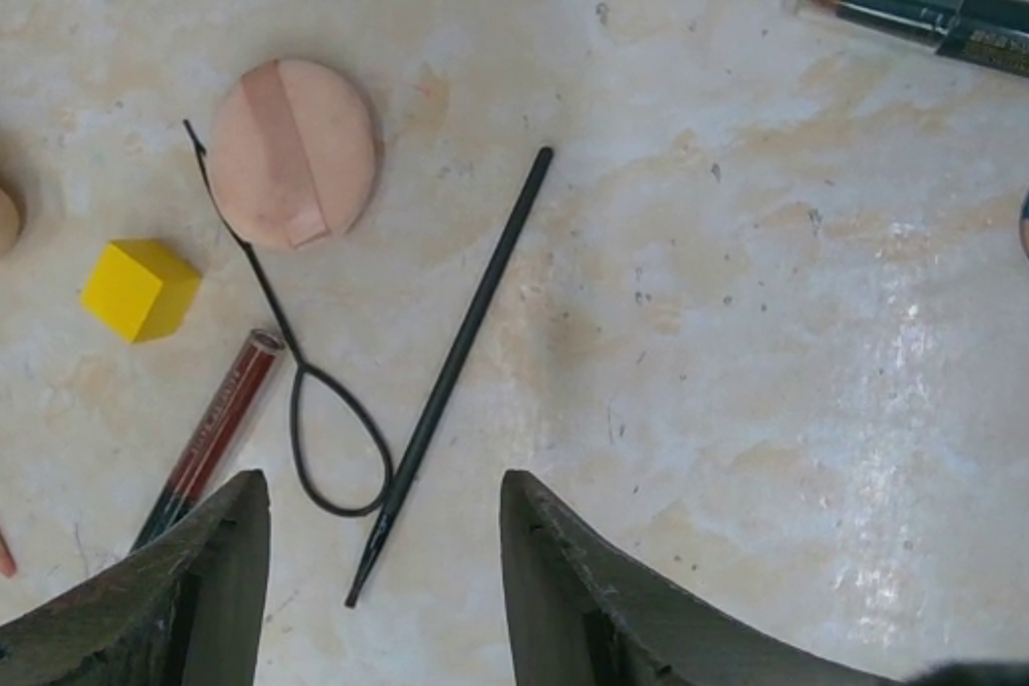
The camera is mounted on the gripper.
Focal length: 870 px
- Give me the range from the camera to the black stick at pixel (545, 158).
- Maybe 10.1 inches.
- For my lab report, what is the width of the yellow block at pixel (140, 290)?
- 1.3 inches
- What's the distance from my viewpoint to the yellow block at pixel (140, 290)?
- Around 11.1 inches.
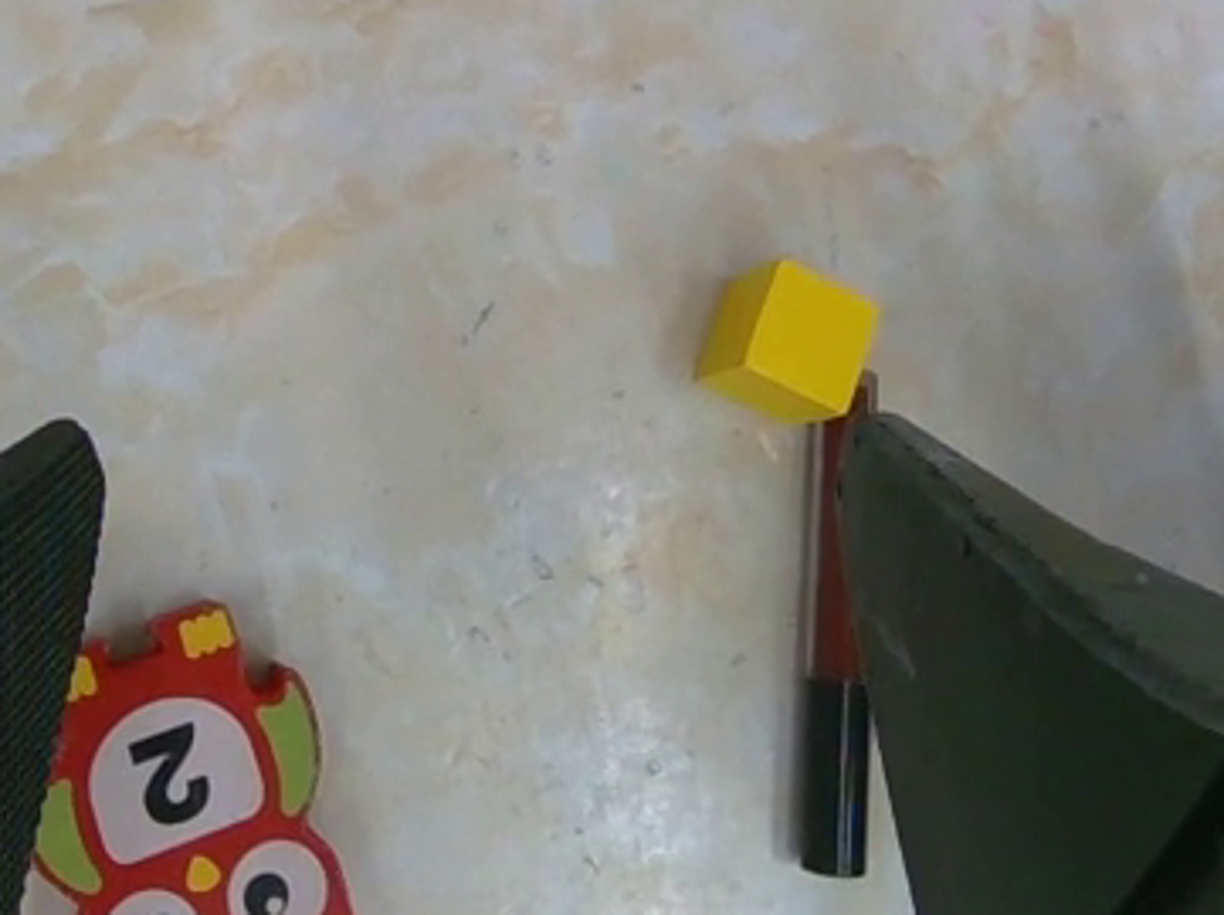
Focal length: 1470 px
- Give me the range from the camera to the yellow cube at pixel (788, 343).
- Maybe 11.8 inches.
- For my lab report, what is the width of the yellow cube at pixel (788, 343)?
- 1.3 inches
